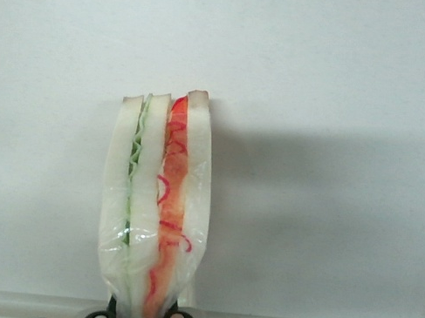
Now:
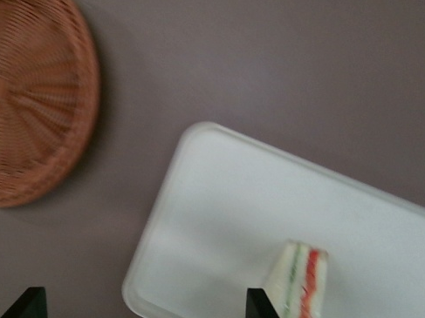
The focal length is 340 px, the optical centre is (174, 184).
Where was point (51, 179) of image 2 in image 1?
out of view
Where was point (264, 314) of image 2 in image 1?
on the gripper
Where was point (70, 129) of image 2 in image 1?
out of view
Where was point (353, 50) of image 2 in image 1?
out of view
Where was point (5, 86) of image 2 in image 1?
out of view
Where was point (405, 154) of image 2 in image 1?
out of view
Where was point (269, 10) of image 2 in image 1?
out of view
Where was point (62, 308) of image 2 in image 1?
out of view
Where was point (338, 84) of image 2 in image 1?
out of view
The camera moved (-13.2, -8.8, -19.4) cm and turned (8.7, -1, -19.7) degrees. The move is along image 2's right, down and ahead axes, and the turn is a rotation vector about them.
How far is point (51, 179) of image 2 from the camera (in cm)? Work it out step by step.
In image 1: out of view, so can't triangulate
Depth by eye ≈ 38.9 cm
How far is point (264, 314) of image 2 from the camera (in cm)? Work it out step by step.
In image 1: it moves with the camera, so can't triangulate
Depth by eye ≈ 12.1 cm
